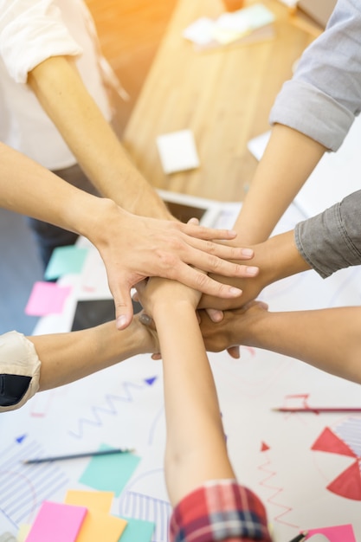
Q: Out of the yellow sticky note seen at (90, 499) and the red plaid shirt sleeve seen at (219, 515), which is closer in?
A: The red plaid shirt sleeve.
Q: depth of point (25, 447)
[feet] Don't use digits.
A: Four feet.
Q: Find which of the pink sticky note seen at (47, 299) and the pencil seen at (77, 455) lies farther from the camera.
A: The pink sticky note.
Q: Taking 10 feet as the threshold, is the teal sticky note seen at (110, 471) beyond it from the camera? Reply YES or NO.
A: NO.
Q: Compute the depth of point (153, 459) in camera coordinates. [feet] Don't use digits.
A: Four feet.
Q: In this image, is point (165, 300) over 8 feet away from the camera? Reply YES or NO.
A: NO.
